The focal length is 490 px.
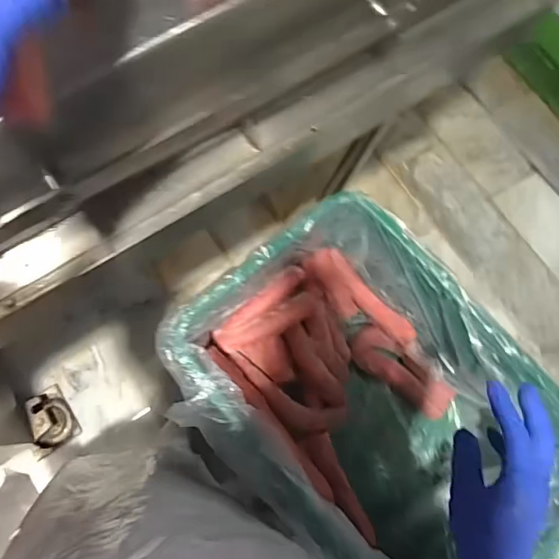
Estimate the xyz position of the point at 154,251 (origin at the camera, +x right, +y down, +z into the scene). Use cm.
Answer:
(-36.6, -8.2, 138.5)

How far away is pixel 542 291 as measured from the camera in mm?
1520

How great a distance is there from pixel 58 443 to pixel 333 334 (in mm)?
833

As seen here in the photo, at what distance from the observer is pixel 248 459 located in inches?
24.08

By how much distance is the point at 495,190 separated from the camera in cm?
161.2

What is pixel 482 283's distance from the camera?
152.4 cm

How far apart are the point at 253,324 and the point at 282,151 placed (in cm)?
32.5

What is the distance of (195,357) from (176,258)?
788mm

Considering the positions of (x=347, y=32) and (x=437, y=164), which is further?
(x=437, y=164)

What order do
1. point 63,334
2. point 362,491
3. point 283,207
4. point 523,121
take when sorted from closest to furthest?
point 362,491 < point 63,334 < point 283,207 < point 523,121

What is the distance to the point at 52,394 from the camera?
1249 mm

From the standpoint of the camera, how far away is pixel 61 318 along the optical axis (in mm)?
1300

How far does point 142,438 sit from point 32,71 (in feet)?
3.540

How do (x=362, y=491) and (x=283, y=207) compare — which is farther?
(x=283, y=207)

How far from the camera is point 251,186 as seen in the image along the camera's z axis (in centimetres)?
141.2

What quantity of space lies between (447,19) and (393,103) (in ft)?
0.394

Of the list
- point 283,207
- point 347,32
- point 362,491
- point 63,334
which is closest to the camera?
point 347,32

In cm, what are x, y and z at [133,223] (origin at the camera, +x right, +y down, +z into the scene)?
(-16.3, -6.2, 52.9)

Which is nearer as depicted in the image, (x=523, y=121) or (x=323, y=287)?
(x=323, y=287)

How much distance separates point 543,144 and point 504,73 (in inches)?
10.95

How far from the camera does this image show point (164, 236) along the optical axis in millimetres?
1400

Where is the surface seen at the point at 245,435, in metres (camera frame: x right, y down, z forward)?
(-0.045, 0.193, 0.615)

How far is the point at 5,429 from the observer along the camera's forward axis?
1085mm
